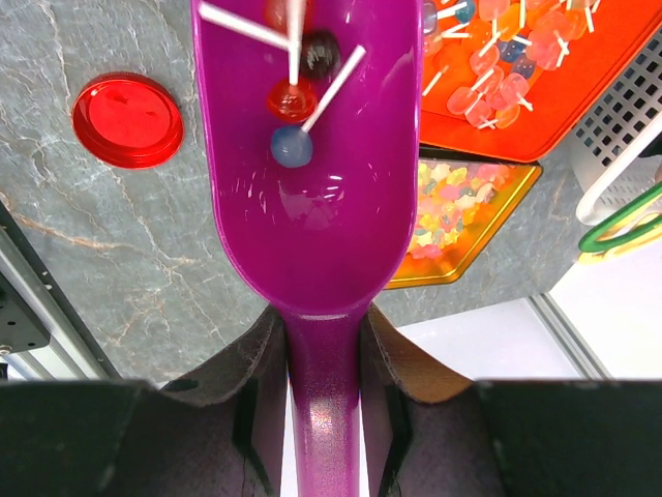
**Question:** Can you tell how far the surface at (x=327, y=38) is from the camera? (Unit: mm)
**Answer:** 109 millimetres

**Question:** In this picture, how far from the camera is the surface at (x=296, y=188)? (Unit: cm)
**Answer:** 12.3 centimetres

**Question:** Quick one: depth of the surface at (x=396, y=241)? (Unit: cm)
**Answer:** 11.8 centimetres

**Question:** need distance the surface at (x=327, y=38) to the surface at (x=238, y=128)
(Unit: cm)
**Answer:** 3.4 centimetres

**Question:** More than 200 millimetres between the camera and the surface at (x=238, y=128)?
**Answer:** No

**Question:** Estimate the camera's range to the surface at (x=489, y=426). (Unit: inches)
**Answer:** 1.3 inches

